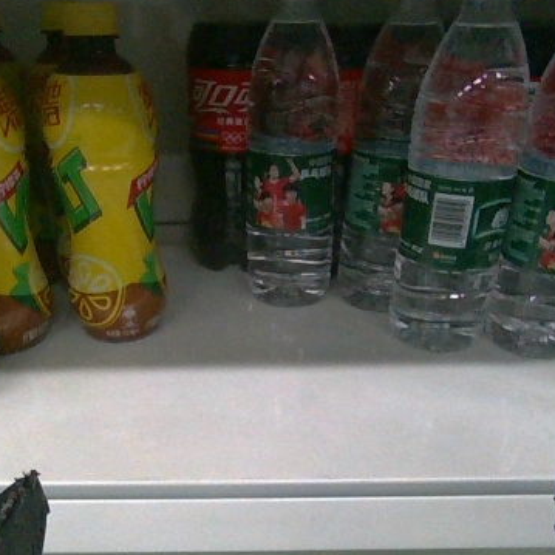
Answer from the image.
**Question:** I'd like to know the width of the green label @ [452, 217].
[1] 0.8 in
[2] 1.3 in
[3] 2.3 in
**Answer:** 3

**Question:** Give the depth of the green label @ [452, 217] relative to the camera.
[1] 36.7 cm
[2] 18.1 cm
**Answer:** 1

